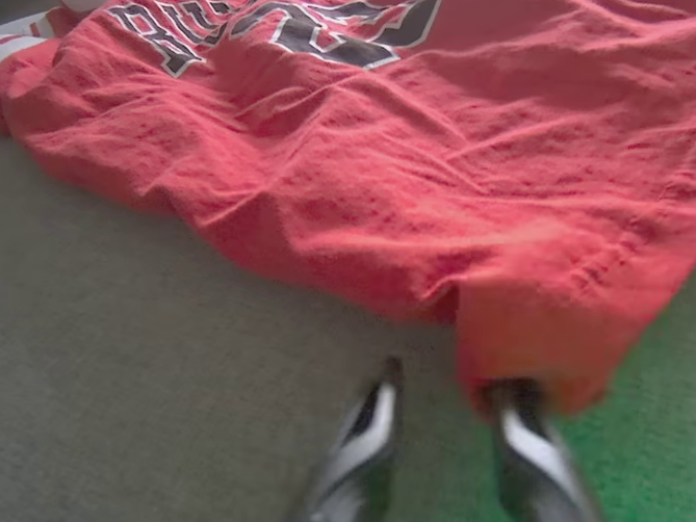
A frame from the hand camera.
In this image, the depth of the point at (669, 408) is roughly 10.5 centimeters.
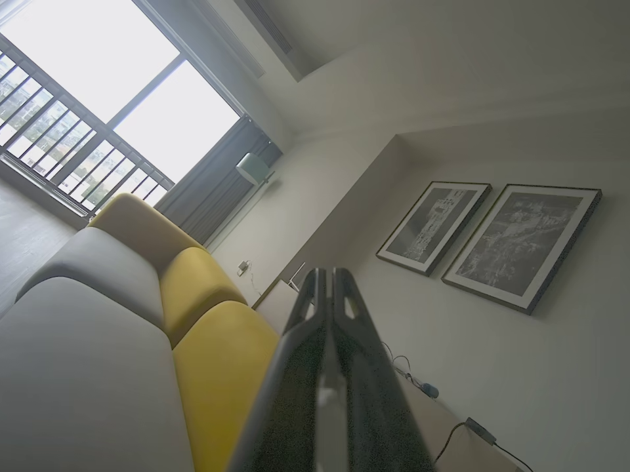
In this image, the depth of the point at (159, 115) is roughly 325.8 centimeters.
